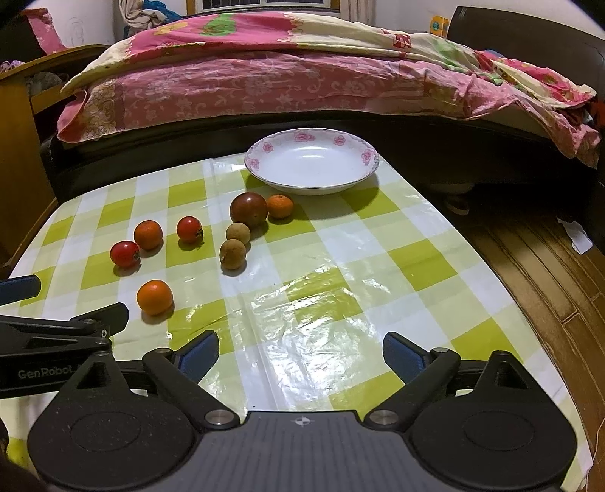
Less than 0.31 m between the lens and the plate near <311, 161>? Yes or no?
No.
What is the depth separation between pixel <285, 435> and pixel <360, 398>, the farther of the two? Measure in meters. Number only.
0.130
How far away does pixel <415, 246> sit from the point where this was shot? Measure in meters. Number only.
0.285
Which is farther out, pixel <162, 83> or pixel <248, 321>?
pixel <162, 83>
